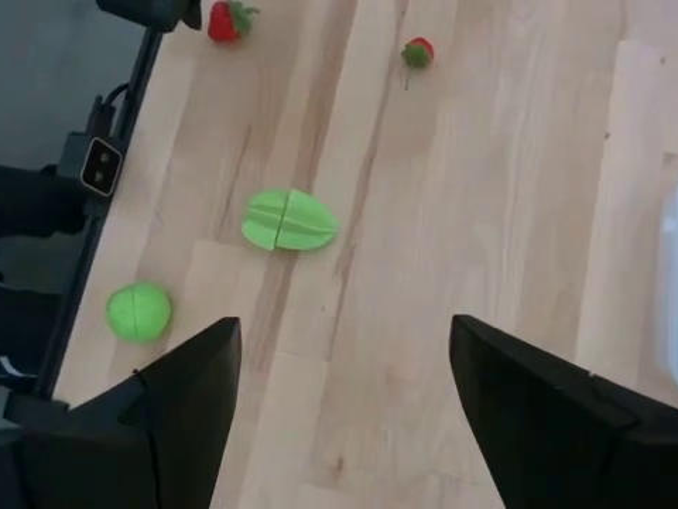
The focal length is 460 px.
Operator: What's the distance to point <229, 185> from the camera position?
Robot: roughly 16.2 inches
Operator: Estimate depth: point <68, 72>.
Robot: roughly 53.3 inches
Operator: Tell me how far into the scene point <302, 471> sits, measured from the camera.
Robot: roughly 14.4 inches
Operator: Point <315, 419> and point <72, 86>: which one is nearer to the camera?
Robot: point <315, 419>
